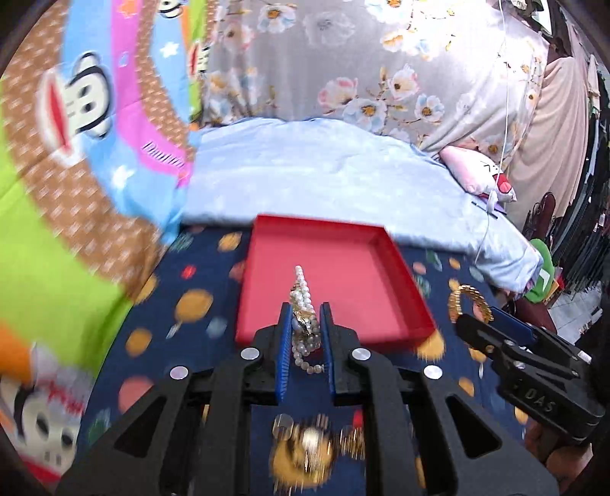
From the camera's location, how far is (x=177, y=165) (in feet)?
1.454

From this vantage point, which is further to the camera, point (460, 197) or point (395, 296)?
point (460, 197)

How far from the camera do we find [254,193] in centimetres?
47.2

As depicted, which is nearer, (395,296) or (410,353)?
(410,353)

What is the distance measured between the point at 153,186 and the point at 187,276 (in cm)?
19.7

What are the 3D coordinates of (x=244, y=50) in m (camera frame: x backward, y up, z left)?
(-0.739, 0.874, 0.268)

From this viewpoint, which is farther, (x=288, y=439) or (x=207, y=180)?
(x=207, y=180)

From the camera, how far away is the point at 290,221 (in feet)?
1.354

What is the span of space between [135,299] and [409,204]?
64.3 cm

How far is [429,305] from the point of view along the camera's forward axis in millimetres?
354

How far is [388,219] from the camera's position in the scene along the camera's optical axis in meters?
0.486

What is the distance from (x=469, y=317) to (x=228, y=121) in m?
1.194

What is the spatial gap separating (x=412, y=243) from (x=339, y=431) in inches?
15.55

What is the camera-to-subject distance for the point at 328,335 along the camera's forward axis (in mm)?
88

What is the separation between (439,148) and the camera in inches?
40.63

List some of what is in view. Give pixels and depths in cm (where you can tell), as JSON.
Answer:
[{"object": "red tray", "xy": [397, 263], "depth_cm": 37.2}, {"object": "white pearl bracelet", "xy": [303, 301]}, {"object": "light blue blanket", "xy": [324, 179], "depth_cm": 58.9}, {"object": "bangle", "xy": [468, 299]}]

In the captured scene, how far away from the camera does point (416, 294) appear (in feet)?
1.006

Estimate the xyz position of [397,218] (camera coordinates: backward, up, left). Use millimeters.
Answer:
(-501, 68, -207)
